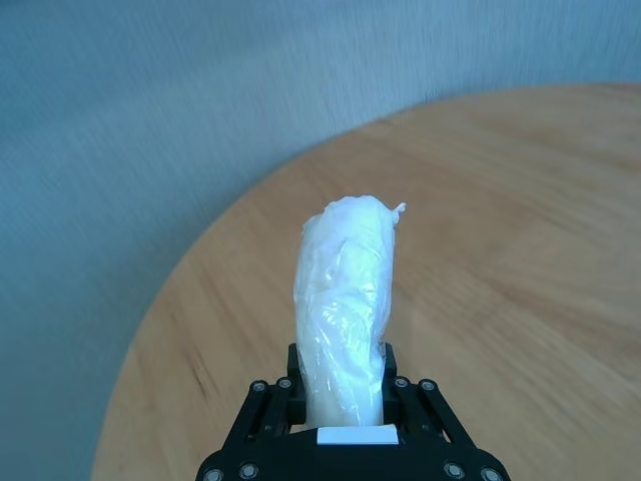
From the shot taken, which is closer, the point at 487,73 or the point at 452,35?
the point at 452,35

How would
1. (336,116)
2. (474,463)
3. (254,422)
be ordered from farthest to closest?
(336,116) > (254,422) > (474,463)

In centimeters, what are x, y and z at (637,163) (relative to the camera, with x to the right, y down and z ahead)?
(25.3, -6.4, 30.6)

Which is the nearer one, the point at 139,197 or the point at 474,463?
the point at 474,463

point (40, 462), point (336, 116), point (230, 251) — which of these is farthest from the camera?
point (40, 462)

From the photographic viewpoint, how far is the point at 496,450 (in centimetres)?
19.3

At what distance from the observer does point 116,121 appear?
0.38 metres

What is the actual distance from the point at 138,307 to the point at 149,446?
1.058 ft

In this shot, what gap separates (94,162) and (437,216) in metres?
0.34

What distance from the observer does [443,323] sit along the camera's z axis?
251mm

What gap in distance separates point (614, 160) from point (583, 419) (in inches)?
8.89

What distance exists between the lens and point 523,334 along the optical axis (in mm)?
232

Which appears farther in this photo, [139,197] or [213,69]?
[139,197]

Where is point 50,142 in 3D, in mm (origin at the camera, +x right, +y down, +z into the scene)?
(-256, -98, 376)

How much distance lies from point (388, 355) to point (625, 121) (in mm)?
347

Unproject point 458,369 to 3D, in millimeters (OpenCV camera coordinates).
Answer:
(83, 72, 227)

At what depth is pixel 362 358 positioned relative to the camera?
144 mm

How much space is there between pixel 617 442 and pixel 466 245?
14.6 centimetres

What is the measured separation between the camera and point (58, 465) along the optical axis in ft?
2.27

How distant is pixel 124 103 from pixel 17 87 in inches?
3.33

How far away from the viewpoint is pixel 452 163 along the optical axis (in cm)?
36.8

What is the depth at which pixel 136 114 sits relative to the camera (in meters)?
0.38

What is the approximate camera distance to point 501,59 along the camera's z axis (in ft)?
1.53
